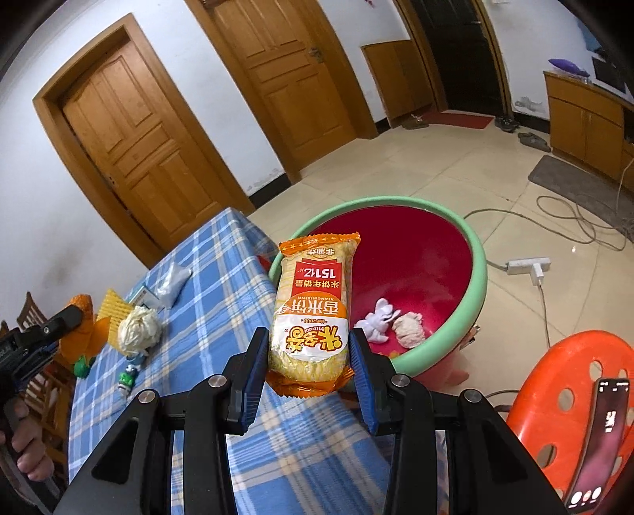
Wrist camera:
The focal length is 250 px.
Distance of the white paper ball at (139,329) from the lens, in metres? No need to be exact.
about 0.24 metres
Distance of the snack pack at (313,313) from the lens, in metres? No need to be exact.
about 0.12 metres
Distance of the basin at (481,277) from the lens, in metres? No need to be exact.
about 0.16 metres
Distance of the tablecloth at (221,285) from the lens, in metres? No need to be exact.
about 0.30 metres
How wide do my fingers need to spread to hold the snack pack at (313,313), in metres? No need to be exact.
about 0.04 metres
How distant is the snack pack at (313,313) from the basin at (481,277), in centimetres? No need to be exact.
about 15 centimetres
